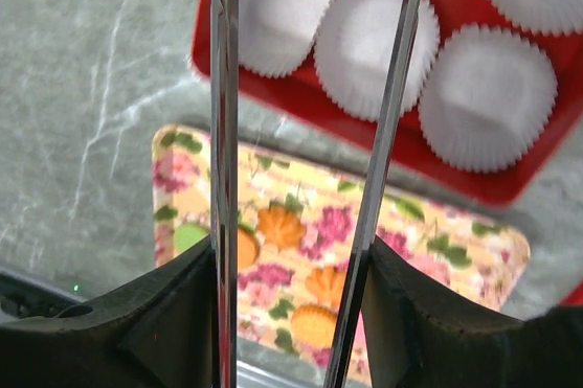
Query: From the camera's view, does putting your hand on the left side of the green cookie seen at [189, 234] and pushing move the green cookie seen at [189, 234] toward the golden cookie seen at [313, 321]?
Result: Yes
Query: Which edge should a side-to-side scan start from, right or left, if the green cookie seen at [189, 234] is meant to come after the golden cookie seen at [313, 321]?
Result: Right
